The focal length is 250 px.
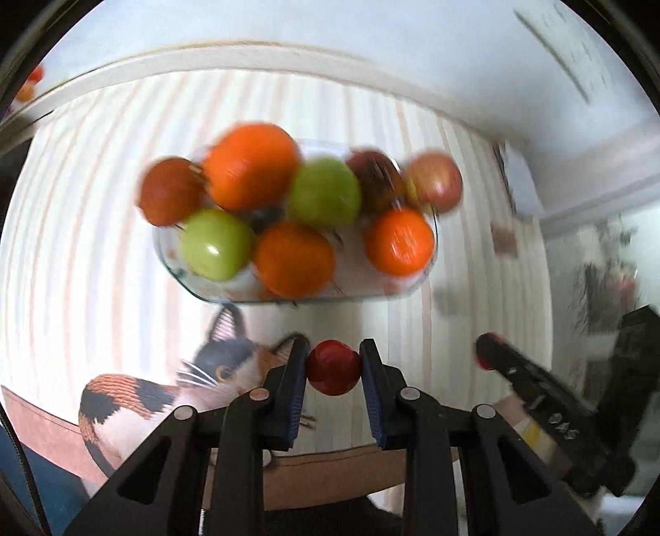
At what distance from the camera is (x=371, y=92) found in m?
0.30

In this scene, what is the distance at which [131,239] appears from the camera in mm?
190

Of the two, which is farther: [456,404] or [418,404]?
[456,404]

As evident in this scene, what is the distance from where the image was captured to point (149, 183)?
0.474 ft

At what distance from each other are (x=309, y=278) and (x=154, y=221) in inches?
5.34

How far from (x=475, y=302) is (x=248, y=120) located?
36.7 cm

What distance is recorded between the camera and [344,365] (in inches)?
4.18

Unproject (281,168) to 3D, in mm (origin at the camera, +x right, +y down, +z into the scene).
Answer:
(-38, -83, 172)

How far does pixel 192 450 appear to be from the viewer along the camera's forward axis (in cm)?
5.3

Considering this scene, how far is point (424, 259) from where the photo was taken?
0.728 feet

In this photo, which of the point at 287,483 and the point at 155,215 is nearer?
the point at 155,215

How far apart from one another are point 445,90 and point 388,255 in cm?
33.0

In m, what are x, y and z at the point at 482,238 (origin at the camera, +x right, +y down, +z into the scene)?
(0.219, -0.060, 0.319)

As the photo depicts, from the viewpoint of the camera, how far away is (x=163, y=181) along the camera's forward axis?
145mm

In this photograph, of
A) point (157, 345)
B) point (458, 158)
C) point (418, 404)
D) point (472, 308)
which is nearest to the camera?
point (418, 404)

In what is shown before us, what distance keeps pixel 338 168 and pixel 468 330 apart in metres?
0.25

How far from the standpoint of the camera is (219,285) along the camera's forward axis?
0.699 feet
